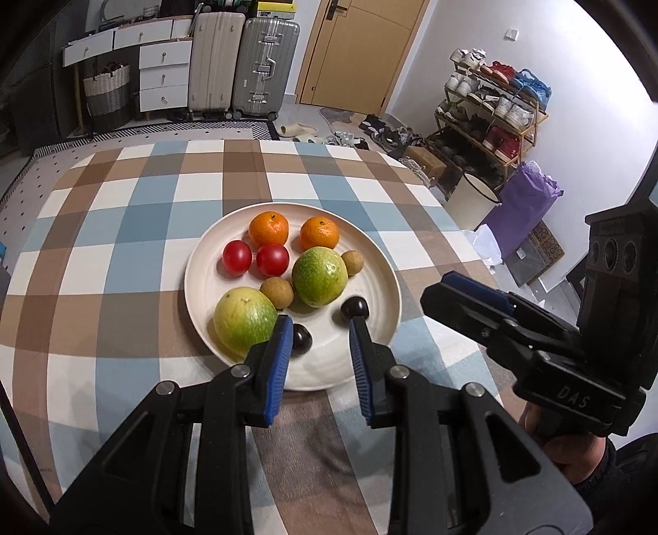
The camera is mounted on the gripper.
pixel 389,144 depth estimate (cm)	163.5
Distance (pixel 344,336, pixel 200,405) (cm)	17.0
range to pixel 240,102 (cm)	139.3
